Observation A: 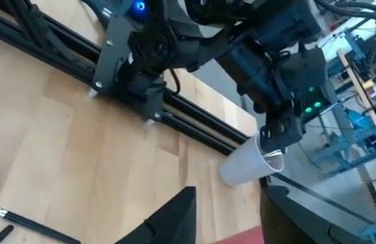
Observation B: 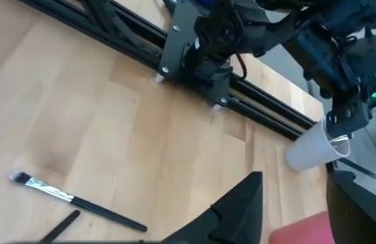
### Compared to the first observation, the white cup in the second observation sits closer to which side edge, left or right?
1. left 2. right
2

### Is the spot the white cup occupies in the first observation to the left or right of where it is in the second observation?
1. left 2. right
1

